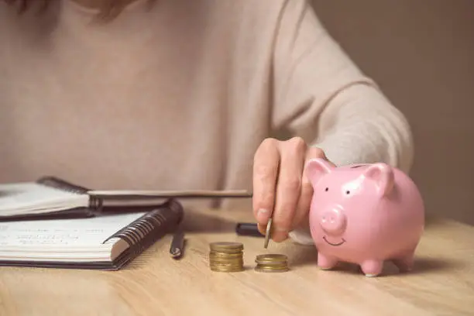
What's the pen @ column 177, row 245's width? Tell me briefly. 0.010 m or so.
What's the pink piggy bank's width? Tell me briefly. 0.082 m or so.
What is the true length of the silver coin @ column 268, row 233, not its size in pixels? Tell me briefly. close to 0.022 m
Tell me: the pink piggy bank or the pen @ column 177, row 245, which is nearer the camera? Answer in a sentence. The pink piggy bank is closer.
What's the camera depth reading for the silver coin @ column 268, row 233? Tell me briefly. Approximately 0.729 m.
